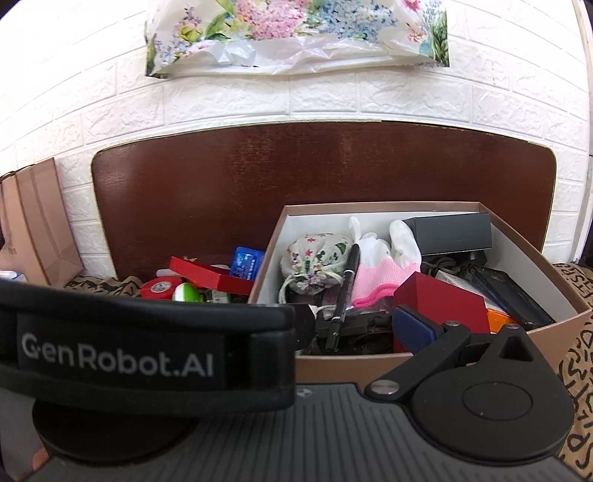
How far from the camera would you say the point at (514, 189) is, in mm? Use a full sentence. The picture puts the point at (514, 189) at a depth of 368 mm.
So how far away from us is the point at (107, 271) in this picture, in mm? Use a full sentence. From where the picture was taken, the point at (107, 271) is about 485 mm away.
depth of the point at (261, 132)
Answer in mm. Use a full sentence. The point at (261, 132) appears at a camera distance of 365 mm.
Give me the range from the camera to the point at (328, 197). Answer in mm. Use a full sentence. Seen from the camera, the point at (328, 197) lies at a depth of 396 mm.
